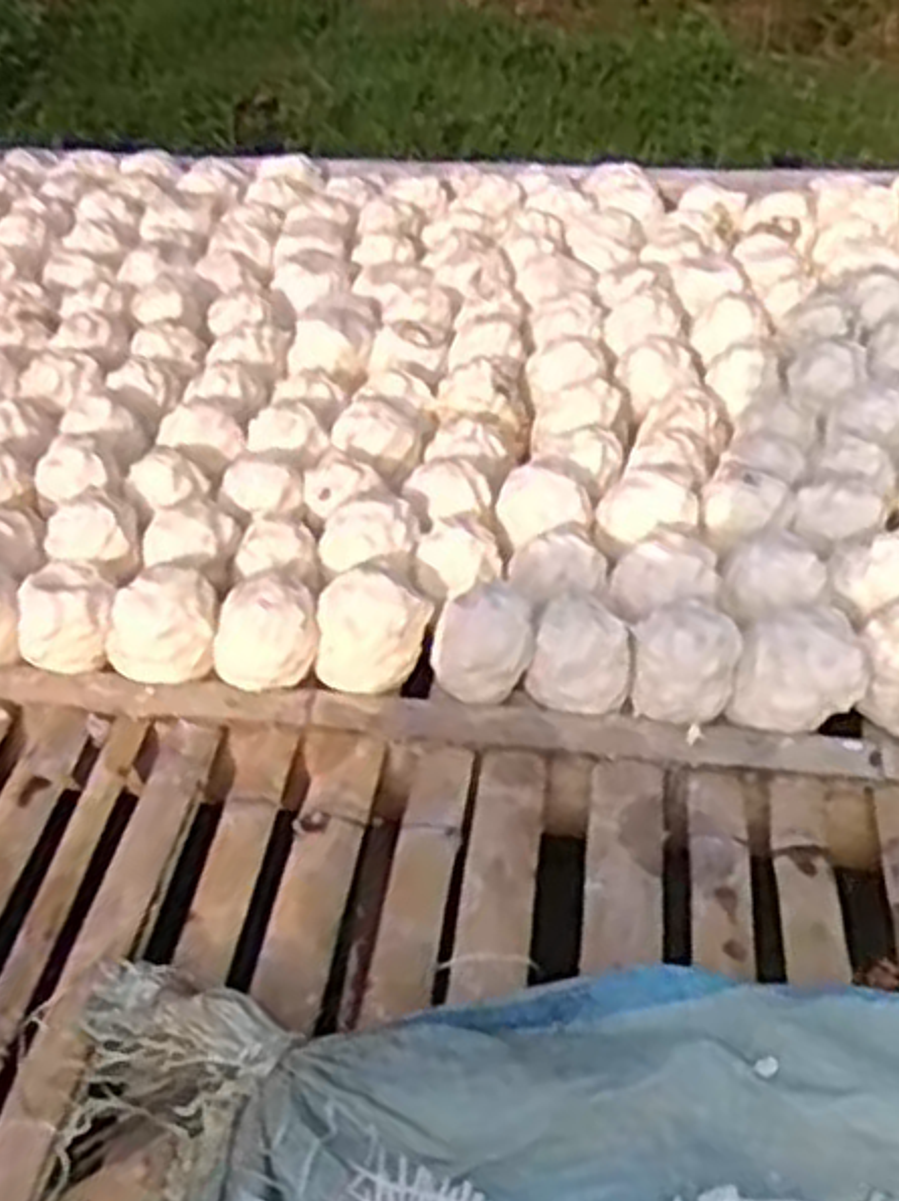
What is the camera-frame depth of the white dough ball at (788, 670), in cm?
102.9
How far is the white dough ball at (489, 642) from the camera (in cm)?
105.5
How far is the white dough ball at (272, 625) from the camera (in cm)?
107.0
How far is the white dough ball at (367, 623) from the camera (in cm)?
106.6
